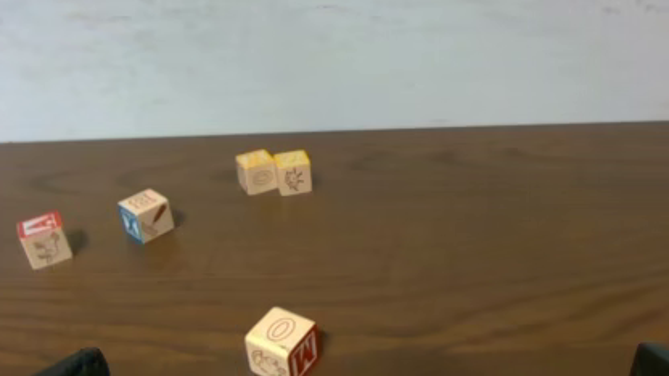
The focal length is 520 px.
The spot at pixel <644, 45> appears at a camera distance of 21.1 inches.
The spot at pixel <378, 0> appears at a camera distance of 20.8 inches.
The spot at pixel <406, 219> appears at a camera distance of 17.3 inches.
The spot at pixel <528, 63> appears at a camera distance of 21.7 inches.
The spot at pixel <37, 95> appears at a camera distance of 23.6 inches.
The spot at pixel <594, 60> appears at a camera distance of 21.5 inches.
